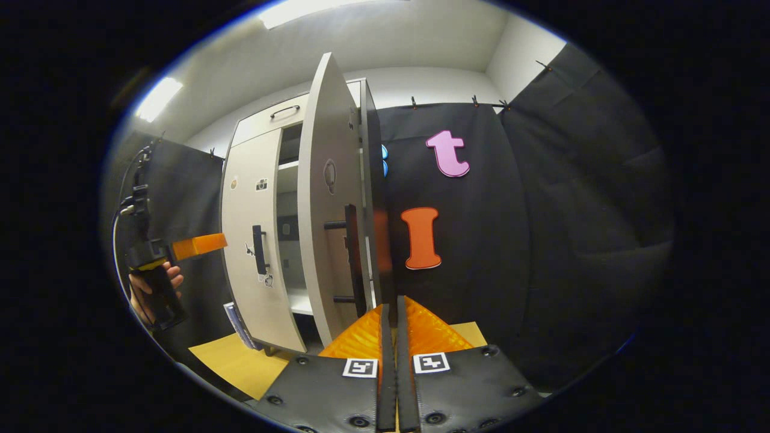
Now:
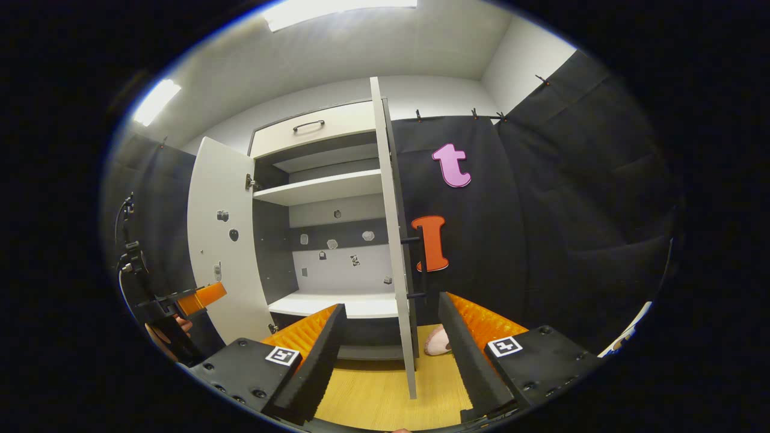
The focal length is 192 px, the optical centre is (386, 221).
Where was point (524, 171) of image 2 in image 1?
[528, 160]
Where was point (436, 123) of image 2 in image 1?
[433, 110]
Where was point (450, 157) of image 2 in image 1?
[446, 145]
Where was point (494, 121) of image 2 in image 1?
[497, 110]
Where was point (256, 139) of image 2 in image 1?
[239, 128]
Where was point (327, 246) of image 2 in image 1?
hidden
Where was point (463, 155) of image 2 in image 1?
[461, 143]
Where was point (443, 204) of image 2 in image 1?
[436, 195]
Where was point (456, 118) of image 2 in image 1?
[455, 105]
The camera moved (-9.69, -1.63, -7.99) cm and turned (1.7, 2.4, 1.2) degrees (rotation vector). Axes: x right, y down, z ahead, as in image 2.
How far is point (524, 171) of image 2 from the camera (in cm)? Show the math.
In image 1: (528, 160)
Lens distortion: too large to triangulate
Depth: about 81.5 cm
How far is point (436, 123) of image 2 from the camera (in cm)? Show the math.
In image 1: (433, 110)
Lens distortion: too large to triangulate
Depth: about 103.3 cm
